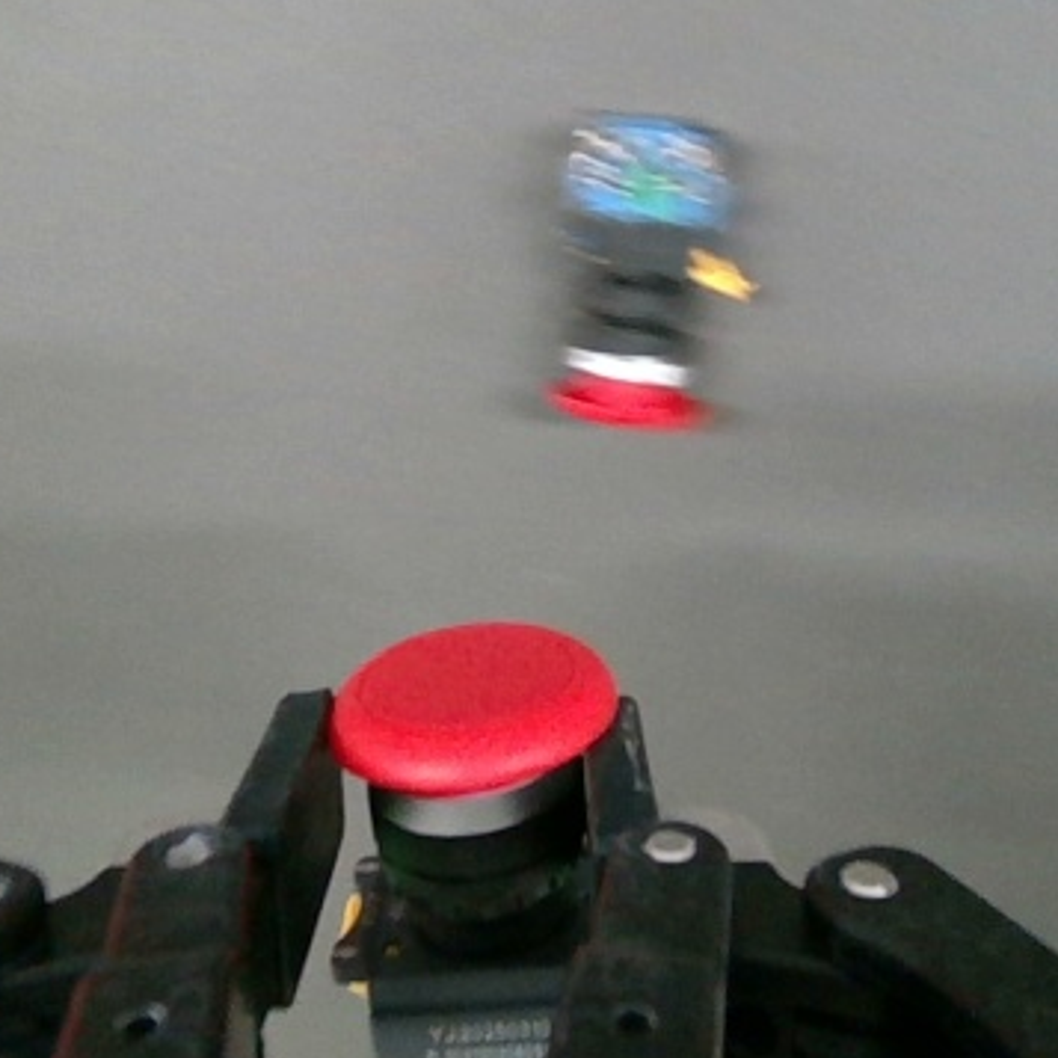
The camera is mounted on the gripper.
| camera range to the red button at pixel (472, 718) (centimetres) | 14.8 |
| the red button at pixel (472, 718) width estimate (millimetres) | 37 |
